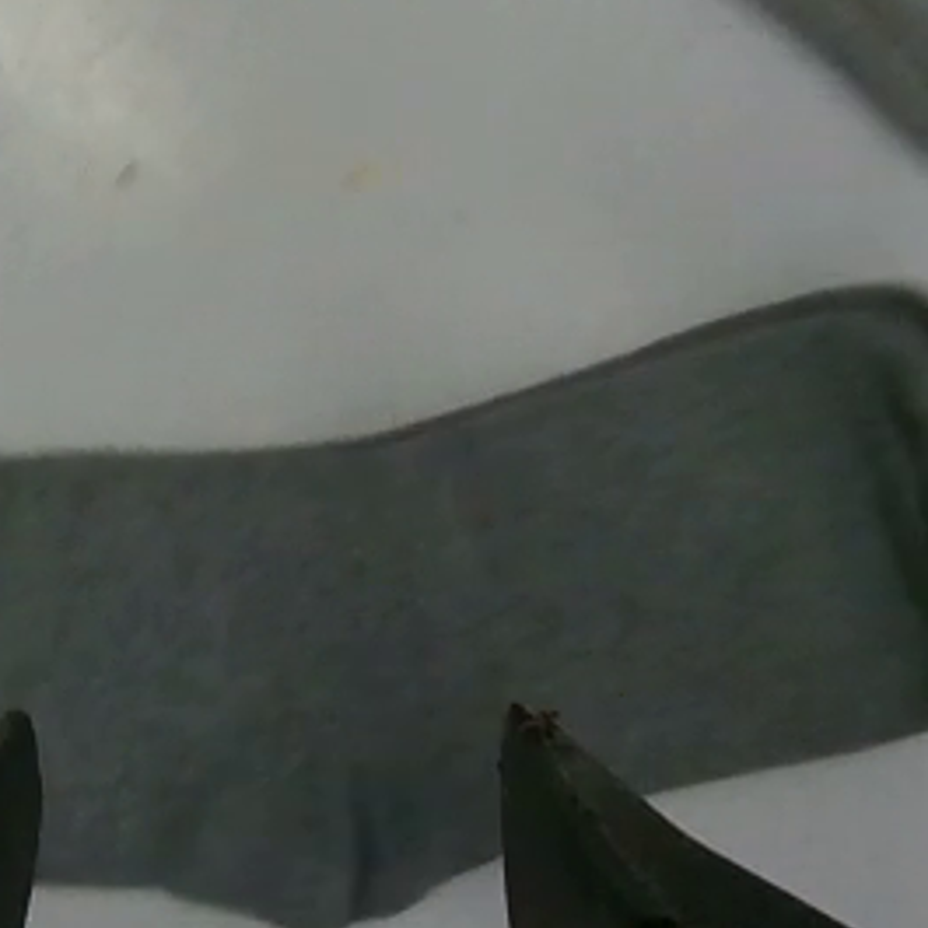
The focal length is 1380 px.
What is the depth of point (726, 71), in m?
0.268
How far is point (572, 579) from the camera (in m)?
0.279
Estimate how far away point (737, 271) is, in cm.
27.4
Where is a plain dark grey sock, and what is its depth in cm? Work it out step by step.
Position in the image: (460, 621)
Endpoints: (381, 434), (465, 871)
Span in the image = sqrt((465 - 381)^2 + (871 - 434)^2) = 445 px
True span: about 9.2 cm
Distance from the camera = focal length * true span / span in the image = 1380 * 9.2 / 445 = 28.5 cm
